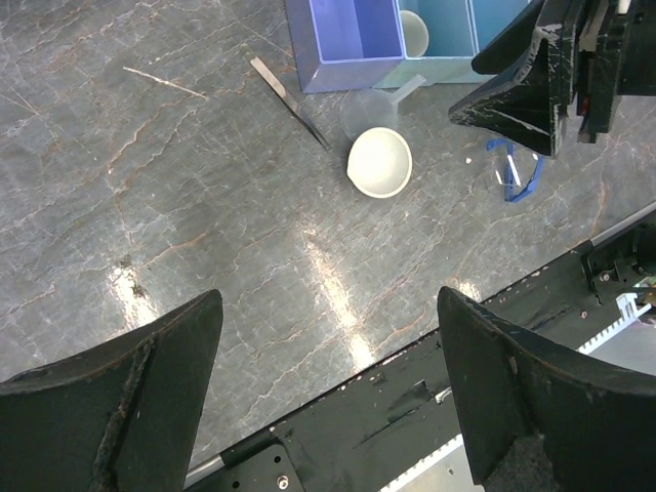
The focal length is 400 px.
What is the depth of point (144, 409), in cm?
8.8
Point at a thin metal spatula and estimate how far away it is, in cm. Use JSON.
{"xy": [247, 51], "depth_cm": 36.0}
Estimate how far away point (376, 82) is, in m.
0.38
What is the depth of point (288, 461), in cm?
36.5
